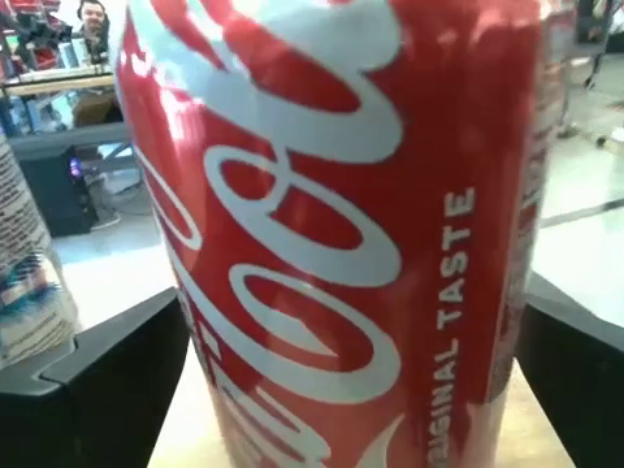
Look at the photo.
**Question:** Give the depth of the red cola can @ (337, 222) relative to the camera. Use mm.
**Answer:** Approximately 54 mm.

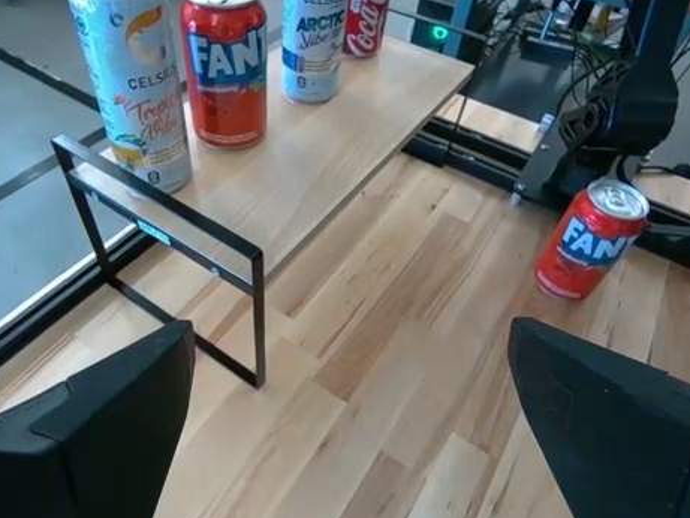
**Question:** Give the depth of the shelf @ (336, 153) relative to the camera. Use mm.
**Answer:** Approximately 434 mm.

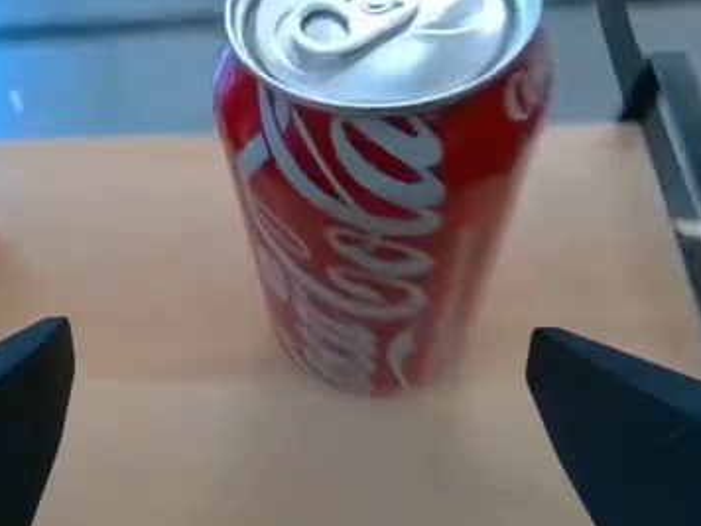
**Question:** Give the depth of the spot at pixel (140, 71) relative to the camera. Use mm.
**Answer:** Approximately 1350 mm.

